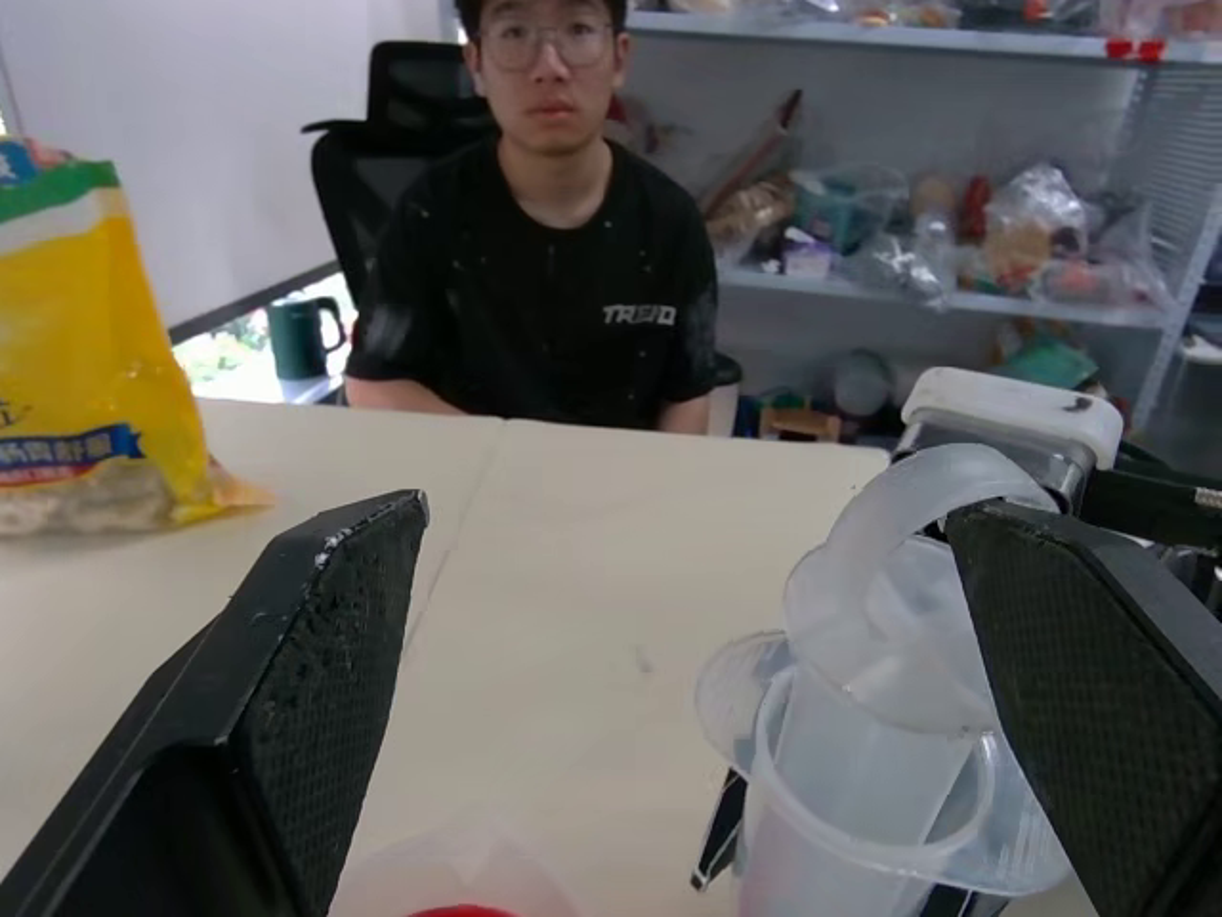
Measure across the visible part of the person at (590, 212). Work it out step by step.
Real size ≈ 37.6 cm
Edges: (399, 197), (701, 221)
Apparent size = √((701 - 399)² + (221 - 197)²) = 303 px
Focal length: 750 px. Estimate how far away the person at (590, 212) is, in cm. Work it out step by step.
Distance = focal length · real size / apparent size = 750 · 37.6 / 303 = 93.1 cm
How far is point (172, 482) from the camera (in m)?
0.51
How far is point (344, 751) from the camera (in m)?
0.07
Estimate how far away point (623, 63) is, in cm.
84.0
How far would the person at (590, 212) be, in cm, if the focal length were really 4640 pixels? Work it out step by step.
Distance = focal length · real size / apparent size = 4640 · 37.6 / 303 = 575.8 cm
